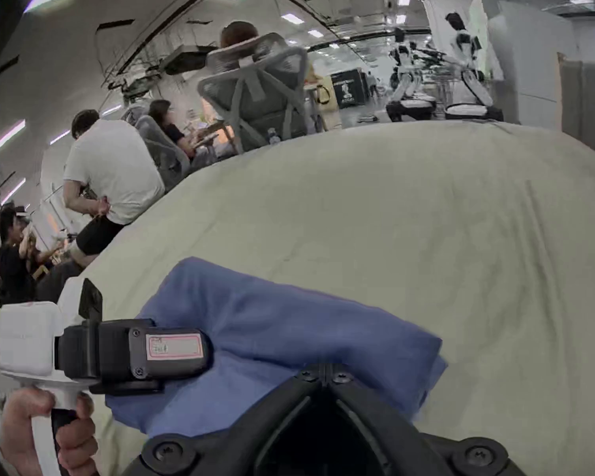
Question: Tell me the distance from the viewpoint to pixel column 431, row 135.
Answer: It's roughly 0.529 m from the lens.

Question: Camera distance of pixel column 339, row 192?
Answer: The depth is 0.367 m.

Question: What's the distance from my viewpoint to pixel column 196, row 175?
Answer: The depth is 1.167 m.

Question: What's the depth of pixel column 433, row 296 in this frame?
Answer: Depth: 0.158 m.

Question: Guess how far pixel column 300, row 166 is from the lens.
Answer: Estimated at 0.563 m.

